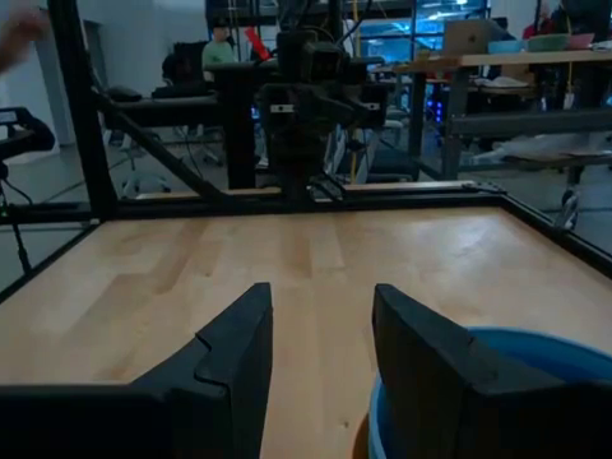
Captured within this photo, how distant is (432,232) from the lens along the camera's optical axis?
65.5cm

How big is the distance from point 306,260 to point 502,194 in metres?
0.424

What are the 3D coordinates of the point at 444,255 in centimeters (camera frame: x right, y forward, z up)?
(18.6, 57.2, -3.5)

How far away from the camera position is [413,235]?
644mm

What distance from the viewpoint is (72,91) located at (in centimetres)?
66.4

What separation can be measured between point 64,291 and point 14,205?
41.3cm

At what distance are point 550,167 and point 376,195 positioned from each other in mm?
2101

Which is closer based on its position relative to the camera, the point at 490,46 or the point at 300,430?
the point at 300,430

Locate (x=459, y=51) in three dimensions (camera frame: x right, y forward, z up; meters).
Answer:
(0.794, 2.198, 0.925)

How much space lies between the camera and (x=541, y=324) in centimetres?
41.8

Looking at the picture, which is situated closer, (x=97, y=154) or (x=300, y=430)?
(x=300, y=430)

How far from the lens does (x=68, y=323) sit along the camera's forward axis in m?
0.415

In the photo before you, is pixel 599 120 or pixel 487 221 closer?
pixel 487 221

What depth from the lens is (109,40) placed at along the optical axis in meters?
4.610

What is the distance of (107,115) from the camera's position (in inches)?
27.89

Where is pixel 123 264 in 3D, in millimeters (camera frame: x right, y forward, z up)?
(-252, 549, -48)

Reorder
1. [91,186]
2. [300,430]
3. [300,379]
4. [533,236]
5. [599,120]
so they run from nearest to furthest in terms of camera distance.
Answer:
1. [300,430]
2. [300,379]
3. [533,236]
4. [91,186]
5. [599,120]

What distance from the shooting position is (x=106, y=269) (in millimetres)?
536

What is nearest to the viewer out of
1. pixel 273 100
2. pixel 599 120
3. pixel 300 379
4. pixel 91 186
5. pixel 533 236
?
pixel 300 379

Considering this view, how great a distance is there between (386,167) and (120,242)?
5.922ft

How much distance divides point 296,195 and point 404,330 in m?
0.683

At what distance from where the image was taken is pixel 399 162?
232.1 cm

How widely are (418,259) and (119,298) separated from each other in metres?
0.382
